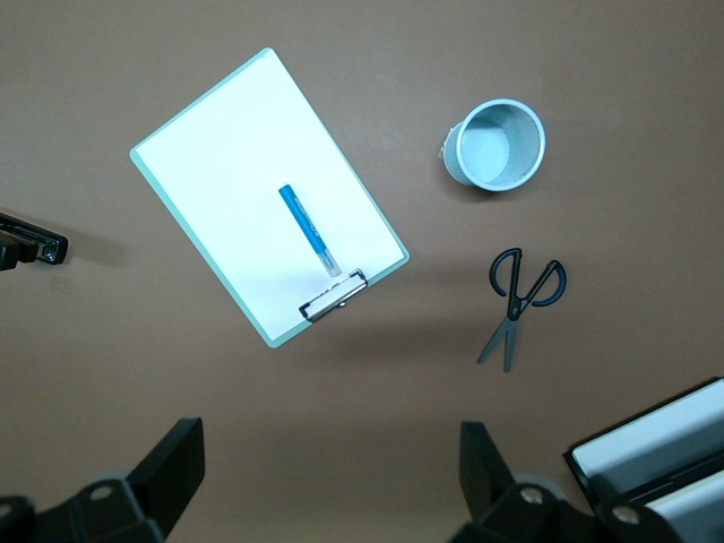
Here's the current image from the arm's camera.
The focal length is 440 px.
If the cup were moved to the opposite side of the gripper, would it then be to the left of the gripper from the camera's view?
Yes
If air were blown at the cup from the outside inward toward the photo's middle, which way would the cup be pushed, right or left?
Left
